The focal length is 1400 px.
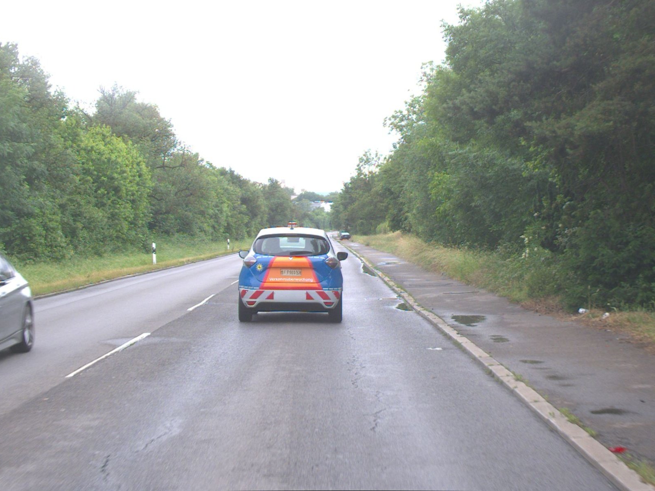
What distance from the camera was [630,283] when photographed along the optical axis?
2168cm

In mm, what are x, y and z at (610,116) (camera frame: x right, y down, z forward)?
(4030, -1827, 19910)

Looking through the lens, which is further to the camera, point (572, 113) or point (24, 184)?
point (24, 184)

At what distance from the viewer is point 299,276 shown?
21842 millimetres

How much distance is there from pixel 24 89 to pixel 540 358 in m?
43.1

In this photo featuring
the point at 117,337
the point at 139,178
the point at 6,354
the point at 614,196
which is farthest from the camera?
the point at 139,178

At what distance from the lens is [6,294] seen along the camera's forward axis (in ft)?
54.1

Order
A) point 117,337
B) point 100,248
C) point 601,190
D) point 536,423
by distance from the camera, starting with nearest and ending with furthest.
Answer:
point 536,423
point 117,337
point 601,190
point 100,248

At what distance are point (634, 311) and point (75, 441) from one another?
12.6 m

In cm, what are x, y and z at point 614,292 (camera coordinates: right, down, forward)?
(436, 71, 2124)

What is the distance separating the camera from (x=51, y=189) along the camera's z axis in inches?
2189

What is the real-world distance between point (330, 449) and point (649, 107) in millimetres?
13106

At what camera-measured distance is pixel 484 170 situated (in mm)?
31954

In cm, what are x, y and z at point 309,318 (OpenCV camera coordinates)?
(-28, 113, 2188)

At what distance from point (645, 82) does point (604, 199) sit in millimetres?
3688

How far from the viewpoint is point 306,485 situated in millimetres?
8393

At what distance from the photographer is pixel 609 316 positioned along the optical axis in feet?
68.2

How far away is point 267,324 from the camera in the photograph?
2189 cm

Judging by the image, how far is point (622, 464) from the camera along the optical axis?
8.69 m

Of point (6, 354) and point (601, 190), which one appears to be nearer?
point (6, 354)

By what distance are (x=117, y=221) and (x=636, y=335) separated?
48542mm

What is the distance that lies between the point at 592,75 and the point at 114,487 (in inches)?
609

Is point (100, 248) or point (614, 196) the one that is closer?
point (614, 196)
